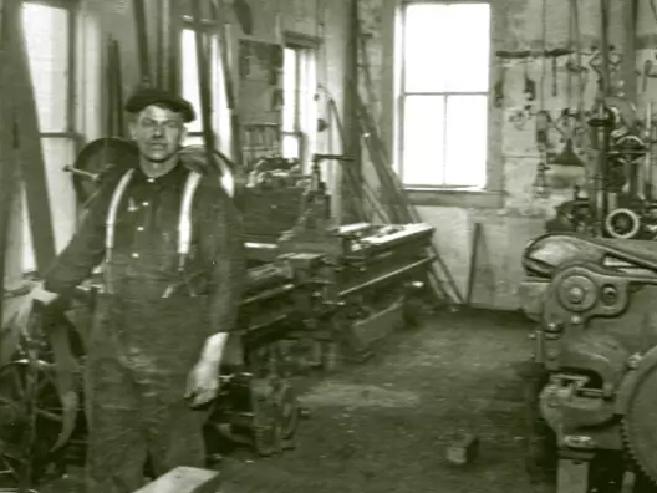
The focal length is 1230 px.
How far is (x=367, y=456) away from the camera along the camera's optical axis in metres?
7.23

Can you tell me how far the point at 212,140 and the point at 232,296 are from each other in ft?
14.4

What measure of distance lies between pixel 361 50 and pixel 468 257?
2.49m

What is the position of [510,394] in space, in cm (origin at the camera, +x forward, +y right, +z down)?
(902, 127, 103)

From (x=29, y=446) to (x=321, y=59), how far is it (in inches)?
298

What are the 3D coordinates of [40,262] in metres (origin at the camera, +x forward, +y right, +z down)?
(7.20, -1.71, 0.10)

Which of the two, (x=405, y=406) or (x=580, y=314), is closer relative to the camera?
(x=580, y=314)

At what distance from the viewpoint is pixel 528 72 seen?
1268 cm

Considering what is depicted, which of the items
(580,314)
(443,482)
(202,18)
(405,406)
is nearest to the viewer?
(580,314)

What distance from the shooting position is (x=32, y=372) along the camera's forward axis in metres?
6.00

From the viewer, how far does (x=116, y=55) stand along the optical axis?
8.40m

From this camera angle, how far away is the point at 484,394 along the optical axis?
8984 mm

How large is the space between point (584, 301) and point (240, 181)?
5247 mm

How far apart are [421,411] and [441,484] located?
1702 millimetres

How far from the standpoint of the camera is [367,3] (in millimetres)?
13235

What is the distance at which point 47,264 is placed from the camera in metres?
7.20

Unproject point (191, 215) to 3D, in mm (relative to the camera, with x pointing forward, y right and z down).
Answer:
(5037, -565, -125)

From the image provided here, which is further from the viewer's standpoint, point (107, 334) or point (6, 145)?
point (6, 145)

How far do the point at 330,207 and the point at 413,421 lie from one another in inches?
149

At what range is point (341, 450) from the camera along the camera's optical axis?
24.1 feet

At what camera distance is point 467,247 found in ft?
42.7

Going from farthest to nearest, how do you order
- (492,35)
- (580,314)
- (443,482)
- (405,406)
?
(492,35) → (405,406) → (443,482) → (580,314)

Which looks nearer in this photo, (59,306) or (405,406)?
(59,306)
